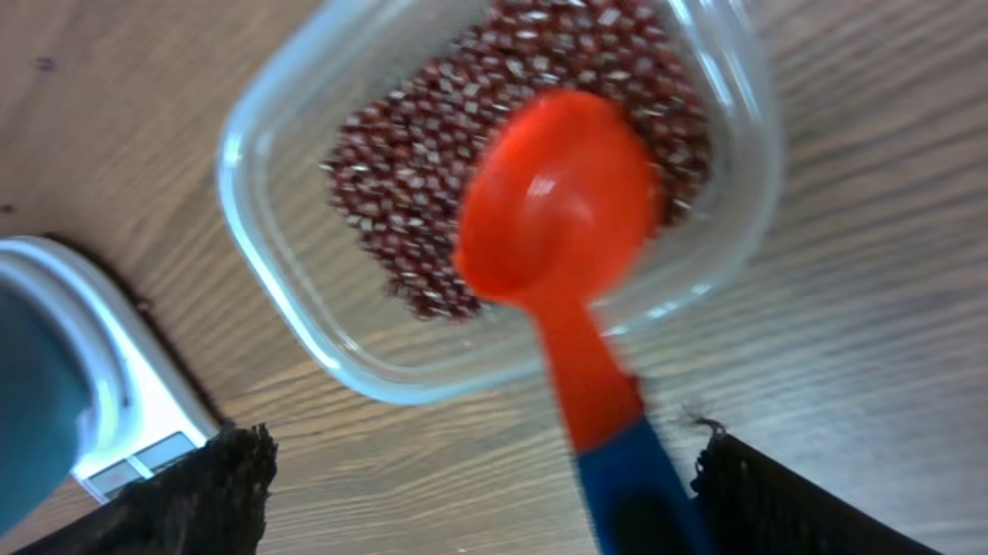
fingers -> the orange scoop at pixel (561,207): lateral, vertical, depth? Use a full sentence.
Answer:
Expressed in the hand's own frame, the displacement to the orange scoop at pixel (561,207) is 1.9 cm right, 3.1 cm up and 6.1 cm forward.
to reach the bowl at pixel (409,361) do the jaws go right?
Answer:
No.
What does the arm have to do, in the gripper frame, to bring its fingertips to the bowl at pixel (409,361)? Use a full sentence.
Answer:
In the end effector's frame, the offset from the fingertips to the bowl at pixel (409,361) is 4.2 cm left, 7.7 cm down and 14.4 cm forward.
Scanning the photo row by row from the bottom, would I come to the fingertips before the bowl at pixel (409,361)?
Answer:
Yes.
